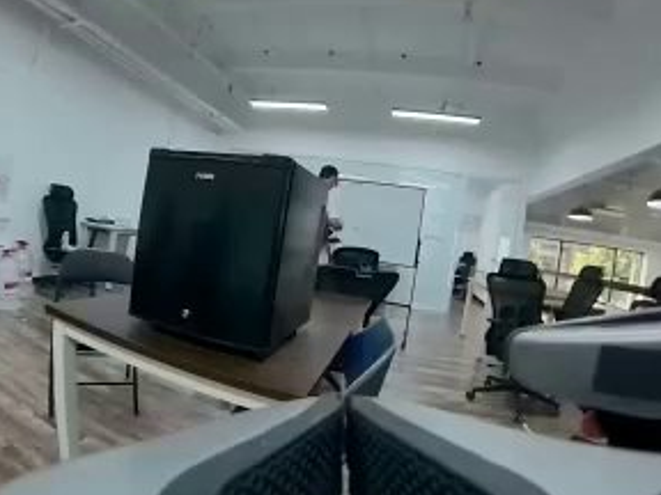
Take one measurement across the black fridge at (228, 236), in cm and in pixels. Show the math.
True size ≈ 47.3 cm
Edge pixels: (215, 343), (239, 155)
Size in the image = √((239 − 215)² + (343 − 155)²) = 190 px
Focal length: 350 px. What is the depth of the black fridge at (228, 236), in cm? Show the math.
Distance from the camera = focal length × true size / size in the image = 350 × 47.3 / 190 = 87.1 cm
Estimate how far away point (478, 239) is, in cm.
577.6
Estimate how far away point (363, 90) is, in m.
5.911
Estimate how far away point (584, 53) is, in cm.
377.3
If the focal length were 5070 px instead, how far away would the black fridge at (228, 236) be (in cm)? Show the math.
Distance from the camera = focal length × true size / size in the image = 5070 × 47.3 / 190 = 1262.2 cm
